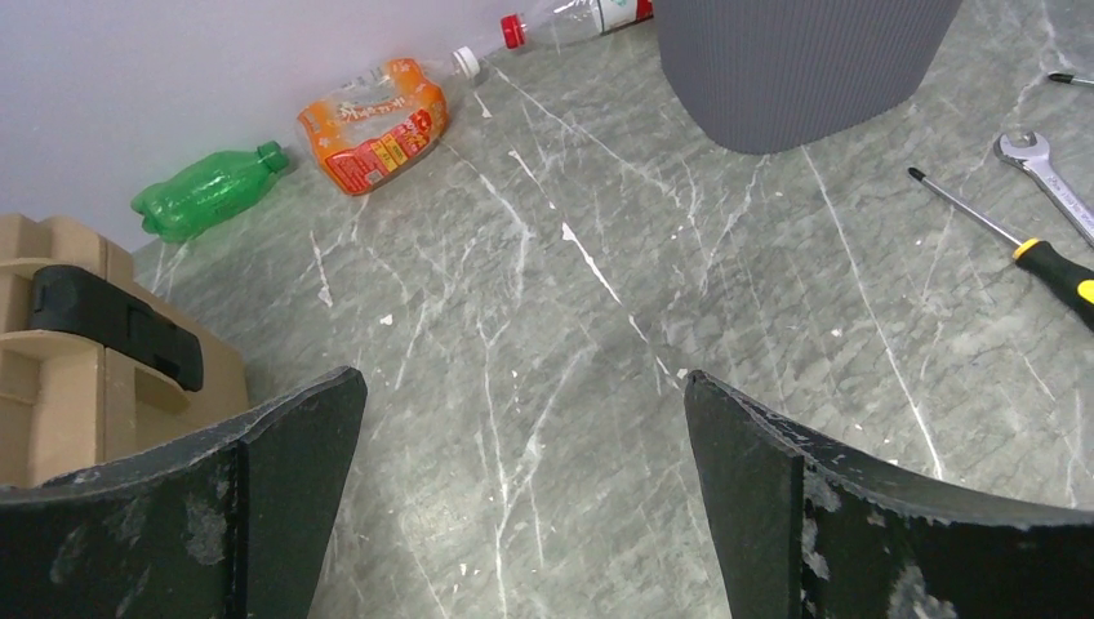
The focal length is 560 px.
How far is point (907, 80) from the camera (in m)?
0.450
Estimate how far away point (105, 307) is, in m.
0.329
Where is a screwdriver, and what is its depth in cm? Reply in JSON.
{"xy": [1064, 276], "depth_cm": 35.6}
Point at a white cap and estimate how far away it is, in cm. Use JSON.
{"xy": [465, 57], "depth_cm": 57.6}
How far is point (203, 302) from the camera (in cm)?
56.6
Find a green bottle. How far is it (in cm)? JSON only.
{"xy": [218, 187], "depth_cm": 59.1}
